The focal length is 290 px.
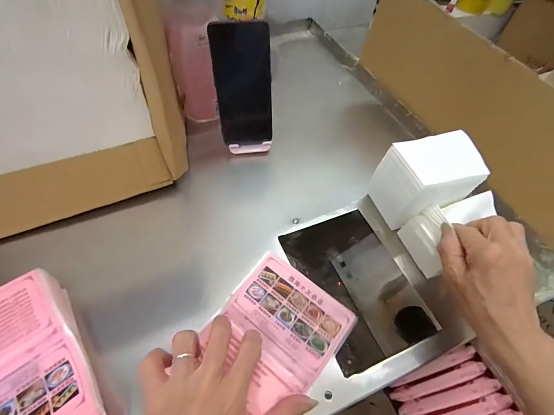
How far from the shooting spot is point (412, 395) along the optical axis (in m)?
0.355

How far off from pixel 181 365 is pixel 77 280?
504mm

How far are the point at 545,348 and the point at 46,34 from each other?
38.61 inches

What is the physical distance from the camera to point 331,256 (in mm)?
532

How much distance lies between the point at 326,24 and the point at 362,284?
0.630 meters

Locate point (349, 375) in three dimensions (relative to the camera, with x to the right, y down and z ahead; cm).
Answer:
(7.2, 16.7, 28.7)

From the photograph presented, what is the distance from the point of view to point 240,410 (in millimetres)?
227

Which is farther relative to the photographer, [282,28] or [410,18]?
[282,28]

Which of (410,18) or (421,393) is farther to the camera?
(410,18)

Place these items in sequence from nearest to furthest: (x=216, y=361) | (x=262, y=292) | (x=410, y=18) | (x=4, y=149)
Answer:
(x=216, y=361) → (x=262, y=292) → (x=410, y=18) → (x=4, y=149)

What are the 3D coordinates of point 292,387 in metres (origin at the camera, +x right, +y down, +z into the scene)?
(0.015, 0.168, 0.269)

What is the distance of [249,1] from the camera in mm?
437

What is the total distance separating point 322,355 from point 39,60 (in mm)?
837

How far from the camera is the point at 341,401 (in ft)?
0.896

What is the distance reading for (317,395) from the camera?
0.274 m

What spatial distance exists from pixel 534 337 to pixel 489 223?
108 mm

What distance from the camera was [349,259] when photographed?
1.708 ft

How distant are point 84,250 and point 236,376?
0.517 m

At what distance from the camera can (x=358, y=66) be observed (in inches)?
23.08

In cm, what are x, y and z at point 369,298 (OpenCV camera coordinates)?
(15.5, 15.3, 48.5)

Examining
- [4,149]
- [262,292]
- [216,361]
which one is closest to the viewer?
[216,361]

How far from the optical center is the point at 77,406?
231mm

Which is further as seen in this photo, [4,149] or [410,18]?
[4,149]
